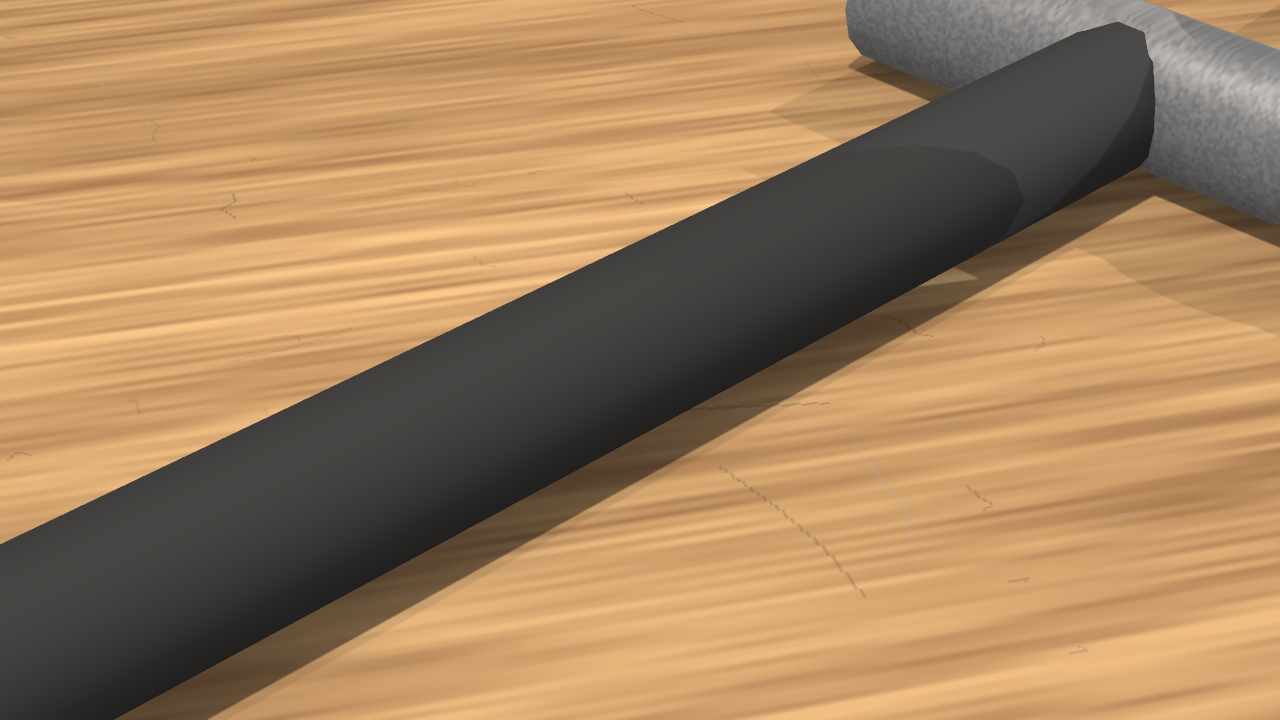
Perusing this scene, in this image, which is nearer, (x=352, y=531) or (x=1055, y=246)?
(x=352, y=531)

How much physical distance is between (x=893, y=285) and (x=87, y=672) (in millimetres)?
145

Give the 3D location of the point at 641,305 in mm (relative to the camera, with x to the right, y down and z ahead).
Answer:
(0, -8, 362)

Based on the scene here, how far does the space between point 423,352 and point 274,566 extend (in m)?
0.04

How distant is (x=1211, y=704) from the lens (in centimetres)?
32.7

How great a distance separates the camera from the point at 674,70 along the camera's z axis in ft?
1.57

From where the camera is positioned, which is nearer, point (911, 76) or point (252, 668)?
point (252, 668)

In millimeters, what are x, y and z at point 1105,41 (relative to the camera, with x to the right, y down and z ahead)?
(77, -53, 433)

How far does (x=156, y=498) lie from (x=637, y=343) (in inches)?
2.90

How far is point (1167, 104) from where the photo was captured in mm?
429

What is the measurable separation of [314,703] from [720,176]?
151 millimetres

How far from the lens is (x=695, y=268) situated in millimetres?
369

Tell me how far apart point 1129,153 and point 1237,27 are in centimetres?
8.3

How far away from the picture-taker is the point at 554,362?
1.150 feet

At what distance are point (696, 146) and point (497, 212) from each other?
1.63 inches

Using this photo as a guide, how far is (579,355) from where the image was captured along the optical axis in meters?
0.35

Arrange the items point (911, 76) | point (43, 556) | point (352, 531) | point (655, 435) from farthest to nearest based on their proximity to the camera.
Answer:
point (911, 76), point (655, 435), point (352, 531), point (43, 556)

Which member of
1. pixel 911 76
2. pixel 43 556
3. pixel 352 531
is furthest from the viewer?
pixel 911 76

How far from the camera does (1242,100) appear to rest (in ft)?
1.38

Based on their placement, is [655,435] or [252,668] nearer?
[252,668]

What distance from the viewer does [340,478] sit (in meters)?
0.33

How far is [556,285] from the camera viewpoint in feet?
1.20

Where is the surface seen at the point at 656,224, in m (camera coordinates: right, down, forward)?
(0.003, -0.022, 0.431)
